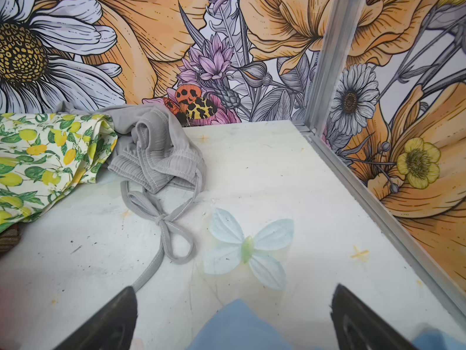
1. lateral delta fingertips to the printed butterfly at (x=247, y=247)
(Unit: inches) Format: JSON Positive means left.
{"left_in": -0.7}
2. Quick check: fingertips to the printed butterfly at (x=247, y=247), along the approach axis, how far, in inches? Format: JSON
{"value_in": 4.2}
